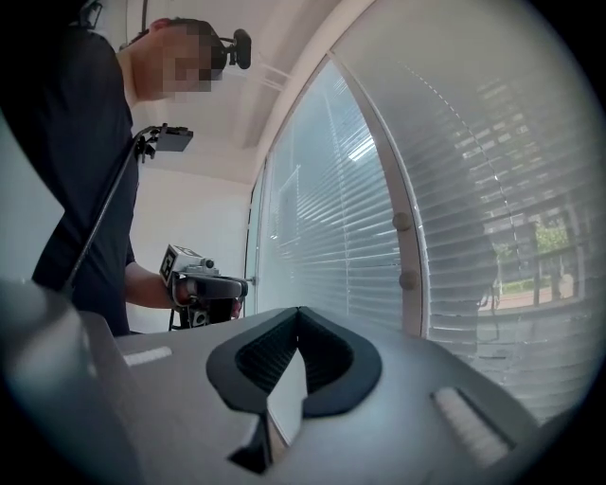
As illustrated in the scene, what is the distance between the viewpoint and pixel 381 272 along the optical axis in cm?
23.4

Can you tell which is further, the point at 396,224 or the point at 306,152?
the point at 306,152

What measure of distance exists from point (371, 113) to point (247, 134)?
93.64 inches

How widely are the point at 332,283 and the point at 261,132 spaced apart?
8.135ft

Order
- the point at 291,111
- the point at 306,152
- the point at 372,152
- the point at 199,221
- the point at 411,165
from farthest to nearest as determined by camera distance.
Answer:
the point at 199,221, the point at 291,111, the point at 306,152, the point at 372,152, the point at 411,165

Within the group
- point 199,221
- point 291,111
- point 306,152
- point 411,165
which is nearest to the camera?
point 411,165

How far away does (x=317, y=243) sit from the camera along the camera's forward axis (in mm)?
439

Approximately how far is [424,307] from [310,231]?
0.382 metres

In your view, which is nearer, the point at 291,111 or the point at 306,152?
the point at 306,152

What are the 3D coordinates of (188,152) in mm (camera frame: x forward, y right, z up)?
(1721, -1746, 1318)

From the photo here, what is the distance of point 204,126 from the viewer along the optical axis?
163.3 cm

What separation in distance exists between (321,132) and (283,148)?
513 millimetres

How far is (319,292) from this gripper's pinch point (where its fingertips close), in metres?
0.319

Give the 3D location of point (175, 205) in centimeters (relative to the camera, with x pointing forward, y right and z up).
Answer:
(151.6, -164.0, 41.9)

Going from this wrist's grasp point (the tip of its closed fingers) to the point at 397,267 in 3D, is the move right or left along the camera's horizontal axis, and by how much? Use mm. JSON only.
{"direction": "right", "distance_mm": 166}

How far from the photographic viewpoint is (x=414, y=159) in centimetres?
18.7

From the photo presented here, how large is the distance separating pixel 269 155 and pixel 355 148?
1.164m

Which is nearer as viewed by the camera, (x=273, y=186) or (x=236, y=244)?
(x=273, y=186)

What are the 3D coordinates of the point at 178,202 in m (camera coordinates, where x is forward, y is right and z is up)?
(1.540, -1.614, 0.460)

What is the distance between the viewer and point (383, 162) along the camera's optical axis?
23.1cm

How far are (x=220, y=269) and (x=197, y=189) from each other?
1136 millimetres

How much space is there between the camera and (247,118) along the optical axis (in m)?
1.678

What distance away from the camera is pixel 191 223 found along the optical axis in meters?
1.560

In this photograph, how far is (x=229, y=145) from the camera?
6.613 feet

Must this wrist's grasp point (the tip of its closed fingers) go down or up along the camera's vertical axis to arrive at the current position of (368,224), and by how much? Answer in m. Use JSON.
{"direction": "up", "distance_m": 0.079}

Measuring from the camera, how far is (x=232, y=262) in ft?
5.383

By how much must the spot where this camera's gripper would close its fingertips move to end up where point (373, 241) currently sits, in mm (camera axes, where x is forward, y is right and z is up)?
(152, 148, 45)
